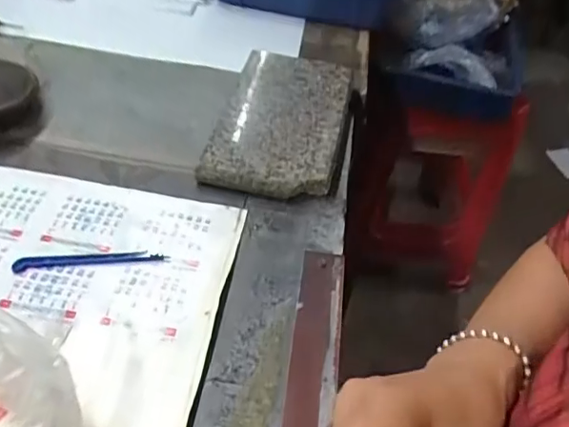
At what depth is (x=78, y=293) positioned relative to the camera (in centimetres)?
44.0

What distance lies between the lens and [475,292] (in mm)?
1393

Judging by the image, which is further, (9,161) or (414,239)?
(414,239)

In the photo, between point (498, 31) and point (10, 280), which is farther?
point (498, 31)

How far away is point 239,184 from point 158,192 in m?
0.08

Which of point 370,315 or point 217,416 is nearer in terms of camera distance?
point 217,416

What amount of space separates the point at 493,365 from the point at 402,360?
1160mm

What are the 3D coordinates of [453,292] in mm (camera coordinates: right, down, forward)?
(440, 205, 1387)

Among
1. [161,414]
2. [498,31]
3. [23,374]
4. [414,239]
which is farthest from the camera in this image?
[414,239]

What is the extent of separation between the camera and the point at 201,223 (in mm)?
508

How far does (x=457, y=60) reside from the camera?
98.4cm

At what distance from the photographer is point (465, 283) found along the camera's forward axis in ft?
4.50

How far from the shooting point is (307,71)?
2.312ft

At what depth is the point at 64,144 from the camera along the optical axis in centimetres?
57.4

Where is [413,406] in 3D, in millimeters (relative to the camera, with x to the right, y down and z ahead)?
(58, 87, 241)

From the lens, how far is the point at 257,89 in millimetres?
655

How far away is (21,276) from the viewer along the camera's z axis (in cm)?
44.5

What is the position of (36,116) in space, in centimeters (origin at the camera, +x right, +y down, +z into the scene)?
(-26.9, -10.5, 57.3)

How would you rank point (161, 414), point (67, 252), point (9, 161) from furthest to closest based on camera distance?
1. point (9, 161)
2. point (67, 252)
3. point (161, 414)

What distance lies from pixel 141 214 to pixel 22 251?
4.25 inches

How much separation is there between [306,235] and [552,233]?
20.9cm

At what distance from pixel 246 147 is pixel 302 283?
175 millimetres

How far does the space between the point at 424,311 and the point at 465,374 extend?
1.15 meters
